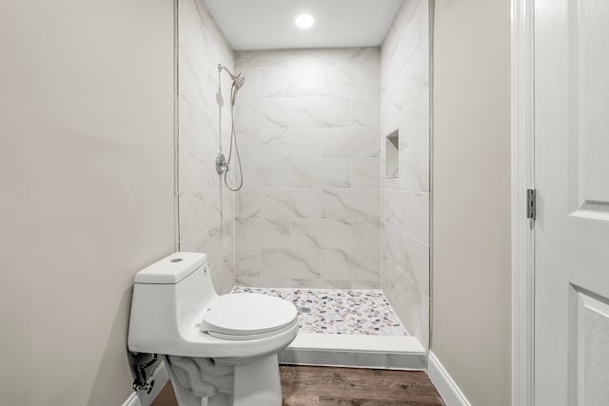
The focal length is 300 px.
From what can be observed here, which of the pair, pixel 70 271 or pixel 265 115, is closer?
pixel 70 271

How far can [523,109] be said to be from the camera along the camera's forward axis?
0.93m

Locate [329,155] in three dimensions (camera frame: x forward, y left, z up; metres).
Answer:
(2.77, -0.23, 0.44)

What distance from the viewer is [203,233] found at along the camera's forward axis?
2061mm

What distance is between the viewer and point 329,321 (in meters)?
2.17

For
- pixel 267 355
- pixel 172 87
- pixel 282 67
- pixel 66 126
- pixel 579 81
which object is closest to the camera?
pixel 579 81

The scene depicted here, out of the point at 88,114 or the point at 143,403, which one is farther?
the point at 143,403

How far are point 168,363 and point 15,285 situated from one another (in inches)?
29.0

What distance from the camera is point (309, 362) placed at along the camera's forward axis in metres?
1.80

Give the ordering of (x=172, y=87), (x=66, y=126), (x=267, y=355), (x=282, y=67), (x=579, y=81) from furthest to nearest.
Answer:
(x=282, y=67) > (x=172, y=87) > (x=267, y=355) > (x=66, y=126) > (x=579, y=81)

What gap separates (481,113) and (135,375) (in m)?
1.84

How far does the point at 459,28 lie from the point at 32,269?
185cm

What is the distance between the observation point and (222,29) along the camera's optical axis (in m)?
2.42

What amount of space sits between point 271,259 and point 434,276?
160 centimetres

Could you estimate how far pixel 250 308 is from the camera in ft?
4.63

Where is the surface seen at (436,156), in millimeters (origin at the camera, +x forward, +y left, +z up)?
(1602, -704, 249)

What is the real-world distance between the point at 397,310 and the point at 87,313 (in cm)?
194

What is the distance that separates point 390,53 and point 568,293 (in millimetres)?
2148

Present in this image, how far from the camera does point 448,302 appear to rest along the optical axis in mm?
1486

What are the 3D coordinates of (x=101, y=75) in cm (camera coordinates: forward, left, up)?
(112, 76, 48)

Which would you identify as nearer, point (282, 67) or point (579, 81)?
point (579, 81)

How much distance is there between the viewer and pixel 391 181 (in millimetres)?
2406

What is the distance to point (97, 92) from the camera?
3.62 feet
